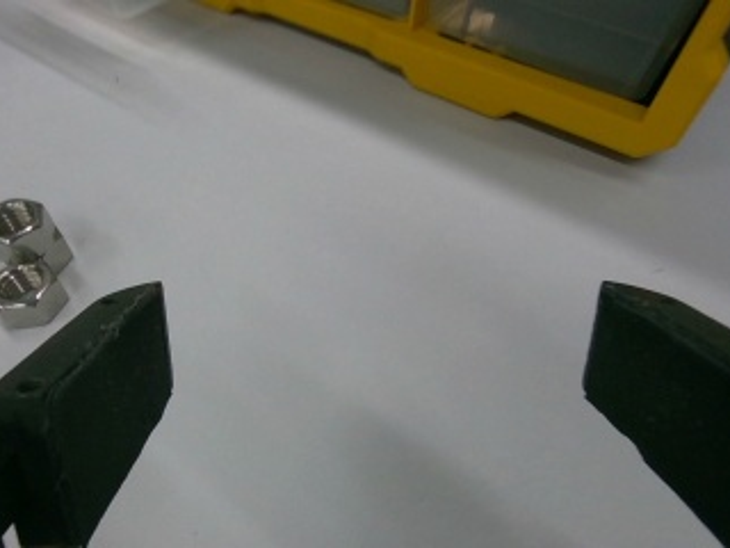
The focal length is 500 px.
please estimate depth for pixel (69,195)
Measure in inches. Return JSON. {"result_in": 8.0}
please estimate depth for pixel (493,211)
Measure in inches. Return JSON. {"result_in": 8.3}
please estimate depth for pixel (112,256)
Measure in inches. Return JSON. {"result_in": 7.2}
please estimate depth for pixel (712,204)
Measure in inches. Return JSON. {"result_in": 8.7}
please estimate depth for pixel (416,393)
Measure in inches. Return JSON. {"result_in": 6.2}
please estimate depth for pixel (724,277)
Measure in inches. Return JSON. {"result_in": 7.7}
